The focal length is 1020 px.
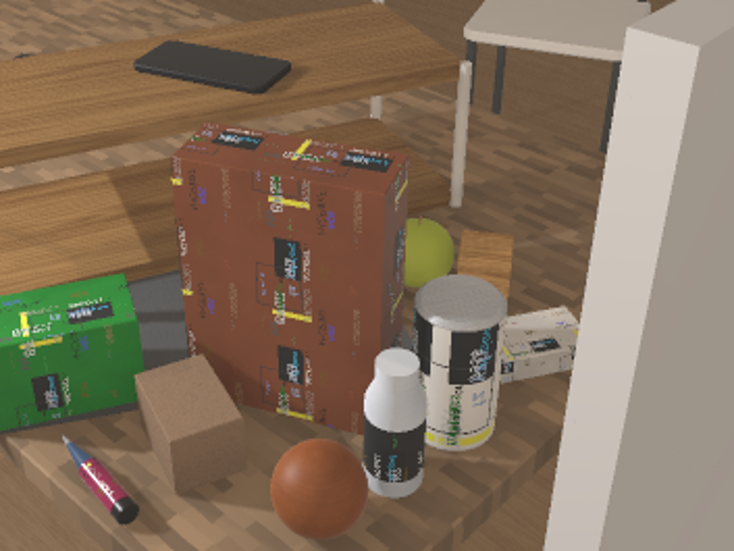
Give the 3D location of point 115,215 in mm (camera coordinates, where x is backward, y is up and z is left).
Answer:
(-1016, 61, 256)

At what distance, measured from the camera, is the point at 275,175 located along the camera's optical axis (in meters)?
0.682

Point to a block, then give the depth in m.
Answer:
(487, 258), 0.911 m

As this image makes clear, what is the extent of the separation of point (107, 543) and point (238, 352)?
0.167 m

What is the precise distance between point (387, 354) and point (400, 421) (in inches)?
1.79

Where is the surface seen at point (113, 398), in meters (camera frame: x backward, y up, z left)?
(-0.805, -0.097, 0.202)

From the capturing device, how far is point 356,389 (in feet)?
2.515

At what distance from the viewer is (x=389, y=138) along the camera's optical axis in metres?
1.164

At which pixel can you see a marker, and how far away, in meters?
[102,485], 0.720 meters

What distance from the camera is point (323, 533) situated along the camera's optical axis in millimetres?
679

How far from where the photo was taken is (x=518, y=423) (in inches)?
31.82

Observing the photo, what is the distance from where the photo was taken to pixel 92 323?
0.767 m

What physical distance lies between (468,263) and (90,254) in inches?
14.05

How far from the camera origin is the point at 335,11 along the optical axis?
1.100 m

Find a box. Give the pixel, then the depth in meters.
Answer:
(292,267), 0.721 meters

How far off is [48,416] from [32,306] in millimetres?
88

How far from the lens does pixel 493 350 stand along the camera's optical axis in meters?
0.732
